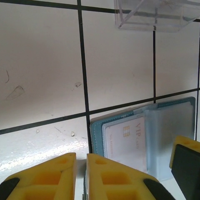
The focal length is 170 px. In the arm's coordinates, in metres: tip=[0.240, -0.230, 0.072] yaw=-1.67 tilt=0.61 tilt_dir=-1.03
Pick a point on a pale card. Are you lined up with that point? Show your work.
Pale card: at (123, 139)
Going straight down, the gripper lands at: (46, 131)
Error right in the image ≈ 0.086 m
Error up in the image ≈ -0.020 m
Image right, in the arm's axes = (cos(yaw), sin(yaw)) = (cos(-1.67), sin(-1.67)) = (-0.099, -0.995)
Image up, in the arm's axes = (-sin(yaw), cos(yaw)) = (0.995, -0.099)
Move = error right * image right + error up * image up = 0.086 * (-0.099, -0.995) + (-0.020) * (0.995, -0.099) = (-0.028, -0.084) m
Goal = tip + move = (0.240, -0.230) + (-0.028, -0.084) = (0.212, -0.314) m
Distance to move = sqrt((-0.028)^2 + (-0.084)^2) = 0.089 m
Lined up (within 0.02 m)? 0.089 >= 0.02, so no
